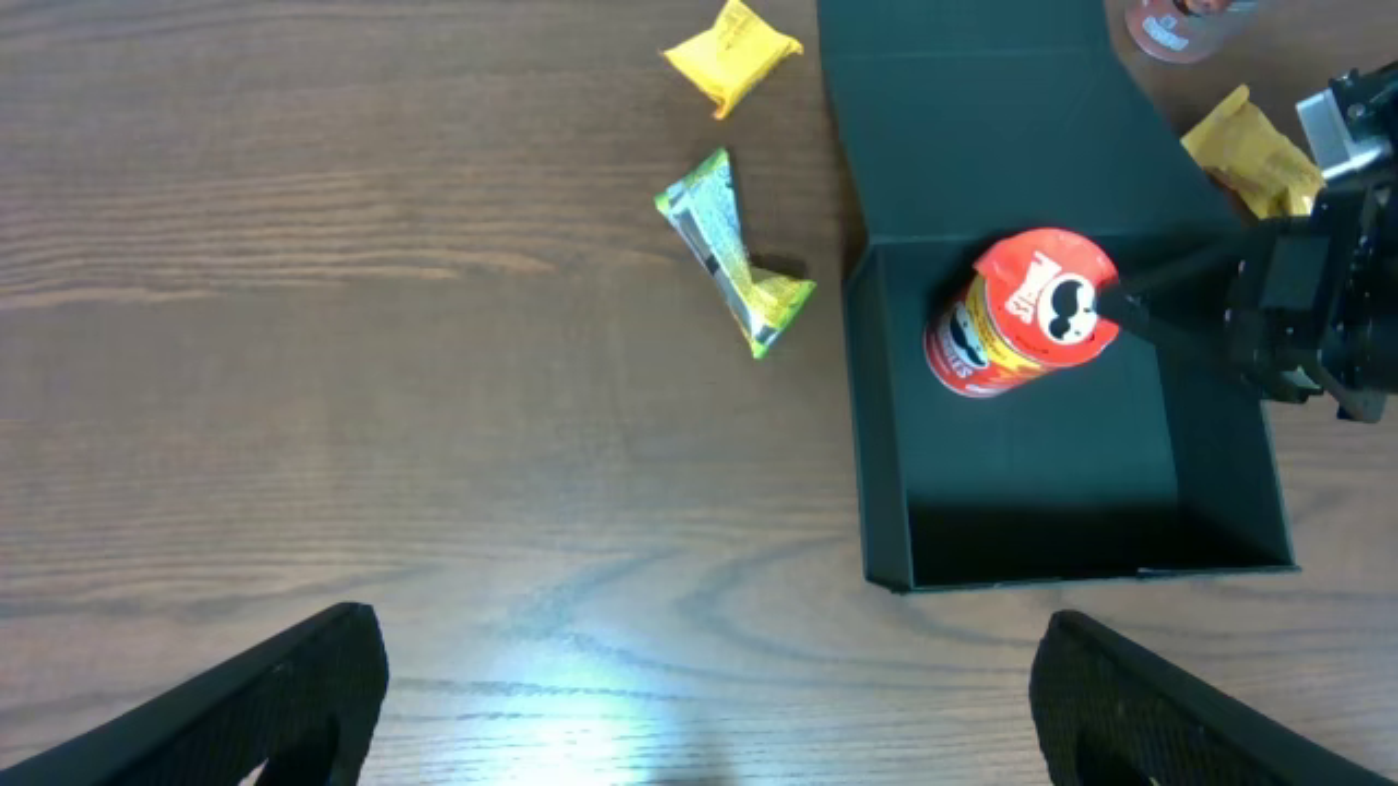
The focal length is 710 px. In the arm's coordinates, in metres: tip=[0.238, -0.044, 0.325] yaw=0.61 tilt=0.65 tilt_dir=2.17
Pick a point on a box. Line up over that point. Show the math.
Box: pixel (1095, 477)
Spot straight below the gripper: (693, 559)
Error right in the image ≈ 0.244 m
Error up in the image ≈ 0.053 m
Image right, in the arm's axes = (cos(yaw), sin(yaw)) = (cos(0.61), sin(0.61)) = (0.820, 0.573)
Image up, in the arm's axes = (-sin(yaw), cos(yaw)) = (-0.573, 0.820)
Move = error right × image right + error up × image up = 0.244 × (0.820, 0.573) + 0.053 × (-0.573, 0.820) = (0.170, 0.183) m
Goal = tip + move = (0.238, -0.044) + (0.170, 0.183) = (0.408, 0.139) m
Length of the move = √(0.170² + 0.183²) = 0.250 m
Lined up already (within 0.02 m)? 0.250 ≥ 0.02, so no
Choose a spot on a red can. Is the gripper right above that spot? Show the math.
Red can: pixel (1021, 328)
Spot straight below the gripper: (693, 559)
Error right in the image ≈ 0.158 m
Error up in the image ≈ 0.116 m
Image right, in the arm's axes = (cos(yaw), sin(yaw)) = (cos(0.61), sin(0.61)) = (0.820, 0.573)
Image up, in the arm's axes = (-sin(yaw), cos(yaw)) = (-0.573, 0.820)
Move = error right × image right + error up × image up = 0.158 × (0.820, 0.573) + 0.116 × (-0.573, 0.820) = (0.063, 0.186) m
Goal = tip + move = (0.238, -0.044) + (0.063, 0.186) = (0.301, 0.142) m
Length of the move = √(0.063² + 0.186²) = 0.196 m
Lined up (within 0.02 m)? 0.196 ≥ 0.02, so no
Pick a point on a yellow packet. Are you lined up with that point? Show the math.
Yellow packet: pixel (730, 55)
Spot straight below the gripper: (693, 559)
Error right in the image ≈ 0.018 m
Error up in the image ≈ 0.317 m
Image right, in the arm's axes = (cos(yaw), sin(yaw)) = (cos(0.61), sin(0.61)) = (0.820, 0.573)
Image up, in the arm's axes = (-sin(yaw), cos(yaw)) = (-0.573, 0.820)
Move = error right × image right + error up × image up = 0.018 × (0.820, 0.573) + 0.317 × (-0.573, 0.820) = (-0.167, 0.270) m
Goal = tip + move = (0.238, -0.044) + (-0.167, 0.270) = (0.071, 0.226) m
Length of the move = √((-0.167)² + 0.270²) = 0.317 m
Lined up (within 0.02 m)? 0.317 ≥ 0.02, so no
